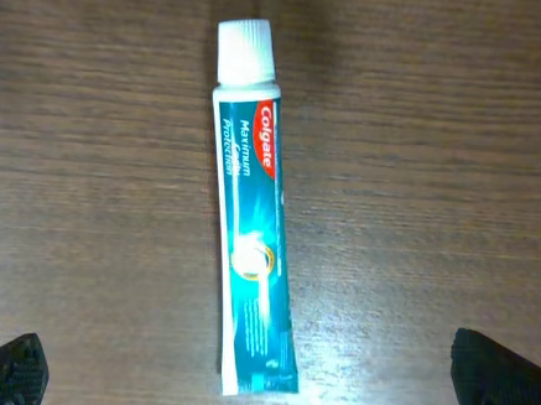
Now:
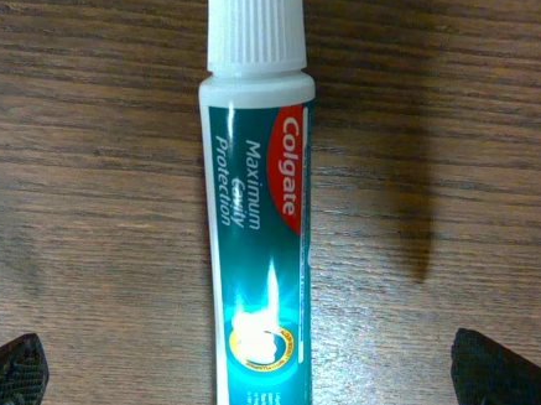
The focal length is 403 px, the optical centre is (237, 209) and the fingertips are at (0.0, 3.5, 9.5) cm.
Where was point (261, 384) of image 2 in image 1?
[254, 291]
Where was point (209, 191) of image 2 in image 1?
[219, 154]
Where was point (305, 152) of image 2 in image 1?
[275, 128]
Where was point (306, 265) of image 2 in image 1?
[280, 203]
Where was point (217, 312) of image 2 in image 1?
[222, 243]
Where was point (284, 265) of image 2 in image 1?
[266, 199]
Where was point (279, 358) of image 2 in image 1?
[264, 270]
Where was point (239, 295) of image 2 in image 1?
[236, 222]
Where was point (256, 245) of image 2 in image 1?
[248, 186]
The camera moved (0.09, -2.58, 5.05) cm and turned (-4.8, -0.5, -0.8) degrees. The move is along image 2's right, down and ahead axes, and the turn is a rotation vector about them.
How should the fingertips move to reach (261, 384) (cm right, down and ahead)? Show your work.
In image 1: (254, 291)
Lens distortion: small
Corrected for the turn = (254, 291) rotated by (4.8, 0.5, 0.8) degrees = (256, 257)
Shift in y = 257 − 384 = -127 px
Pixels from centre = 257 − 209 = 48 px
Depth = (focal length × move down − pixels from centre × move ahead) ÷ shift = (403 × (-2.58) − 48 × 5.05) ÷ (-127) = (-1039.74 − 242.4) ÷ (-127) = -1282.14 ÷ (-127) = 10.1 cm
Right of the camera = (x − centre x) × depth ÷ focal length = (261 − 237) × 10.1 ÷ 403 = 0.6 cm
Down from the camera = (y − centre y) × depth ÷ focal length = (384 − 209) × 10.1 ÷ 403 = 4.4 cm
Offset = (right, down, depth) − fingertips = (0.6, 4.4, 10.1) − (0.0, 3.5, 9.5) = (0.6, 0.9, 0.6) cm
Between the fingers? maybe
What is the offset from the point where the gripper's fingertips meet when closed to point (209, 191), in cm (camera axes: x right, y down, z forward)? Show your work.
In image 1: (219, 154)
Lens distortion: small
Corrected for the turn = (219, 154) rotated by (4.8, 0.5, 0.8) degrees = (223, 119)
Shift in y = 119 − 191 = -72 px
Pixels from centre = 119 − 209 = -90 px
Depth = (focal length × move down − pixels from centre × move ahead) ÷ shift = (403 × (-2.58) − (-90) × 5.05) ÷ (-72) = (-1039.74 − (-454.5)) ÷ (-72) = -585.24 ÷ (-72) = 8.1 cm
Right of the camera = (x − centre x) × depth ÷ focal length = (209 − 237) × 8.1 ÷ 403 = -0.6 cm
Down from the camera = (y − centre y) × depth ÷ focal length = (191 − 209) × 8.1 ÷ 403 = -0.4 cm
Offset = (right, down, depth) − fingertips = (-0.6, -0.4, 8.1) − (0.0, 3.5, 9.5) = (-0.6, -3.9, -1.4) cm
Between the fingers? no
